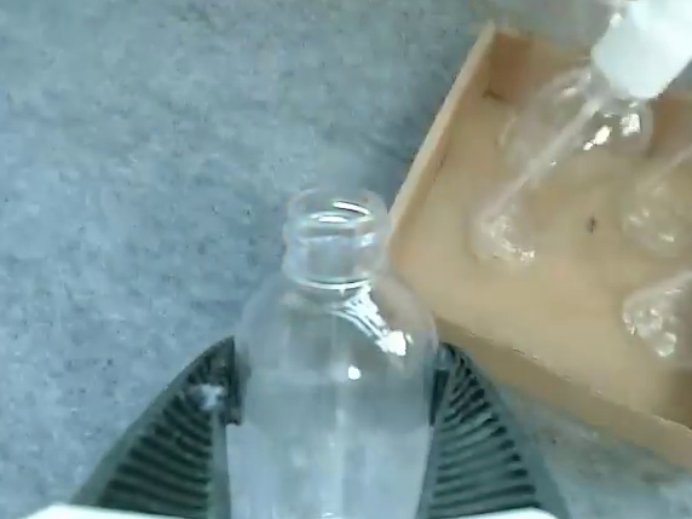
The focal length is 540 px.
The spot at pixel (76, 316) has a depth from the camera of 229mm.
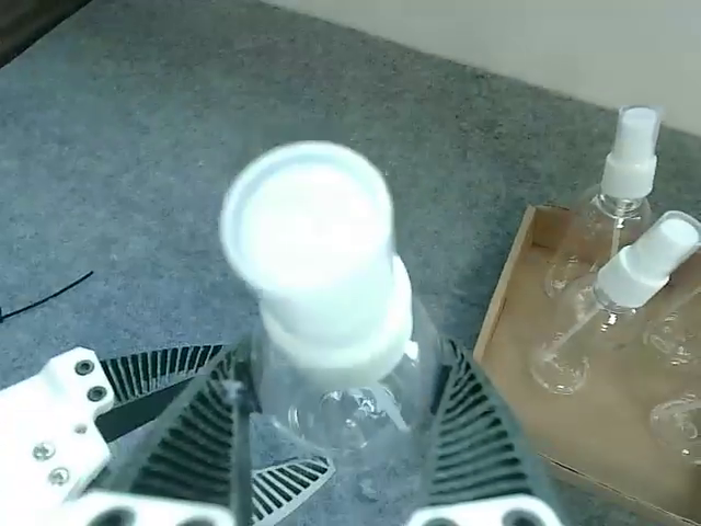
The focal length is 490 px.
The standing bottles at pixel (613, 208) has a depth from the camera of 259mm.
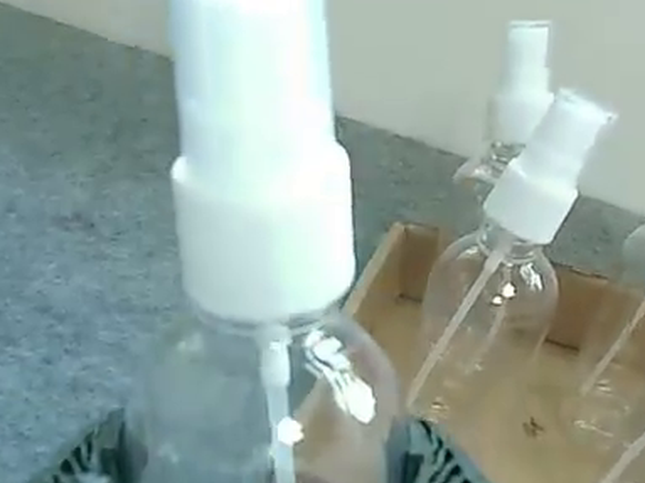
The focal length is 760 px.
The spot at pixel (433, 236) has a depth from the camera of 347mm.
